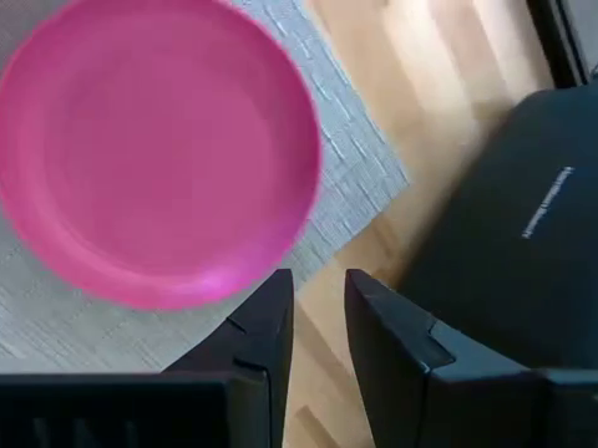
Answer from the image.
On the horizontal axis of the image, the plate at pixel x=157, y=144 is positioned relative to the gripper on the left.
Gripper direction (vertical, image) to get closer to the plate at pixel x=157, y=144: up.
